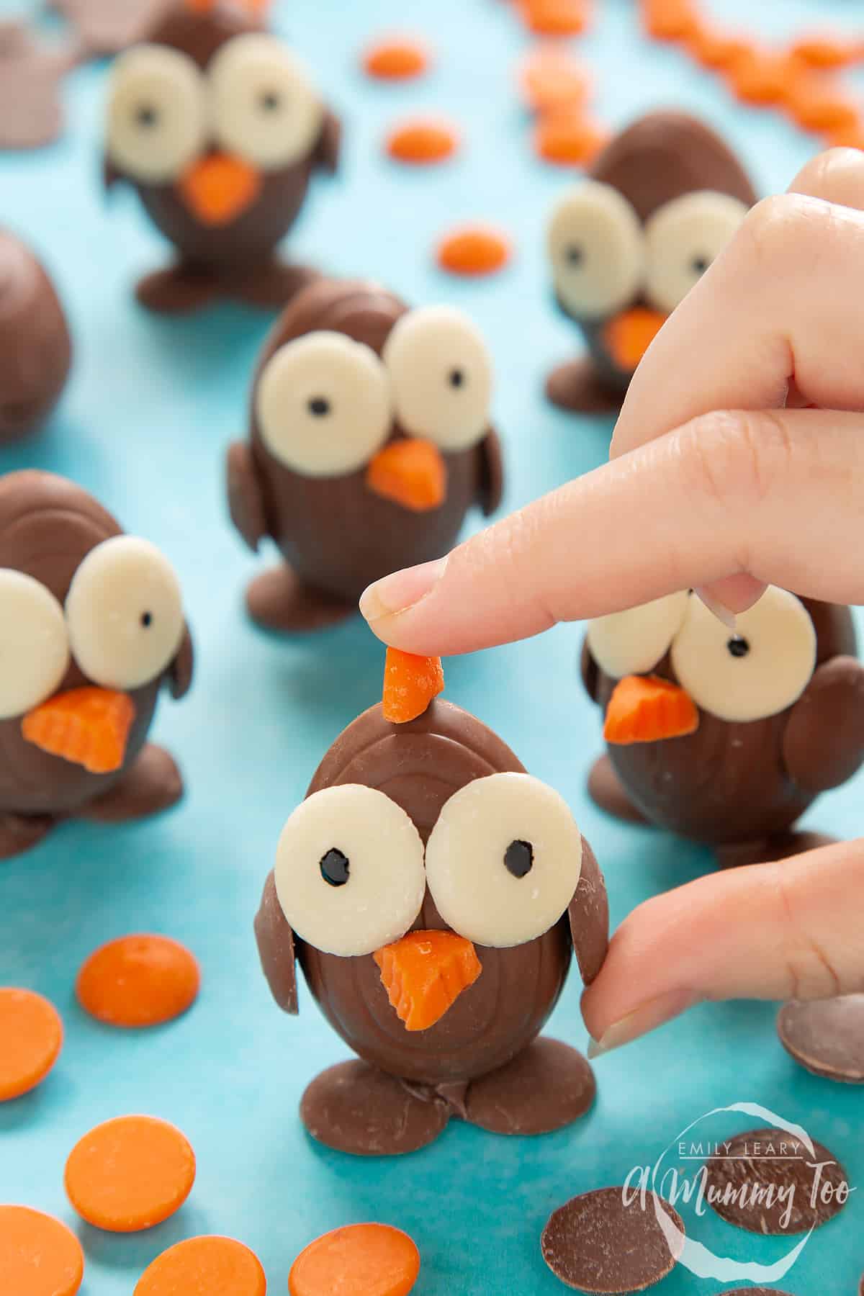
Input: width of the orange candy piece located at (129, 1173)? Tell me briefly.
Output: Probably around 0.7 inches.
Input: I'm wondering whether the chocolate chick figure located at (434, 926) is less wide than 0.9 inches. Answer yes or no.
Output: no
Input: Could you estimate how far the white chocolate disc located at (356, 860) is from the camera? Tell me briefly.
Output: Estimated at 13.6 inches.
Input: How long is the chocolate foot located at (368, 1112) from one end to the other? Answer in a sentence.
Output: It measures roughly 0.8 inches.
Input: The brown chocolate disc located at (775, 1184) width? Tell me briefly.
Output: Roughly 0.8 inches.
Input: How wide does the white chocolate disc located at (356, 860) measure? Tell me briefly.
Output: About 0.9 inches, judging by the image.
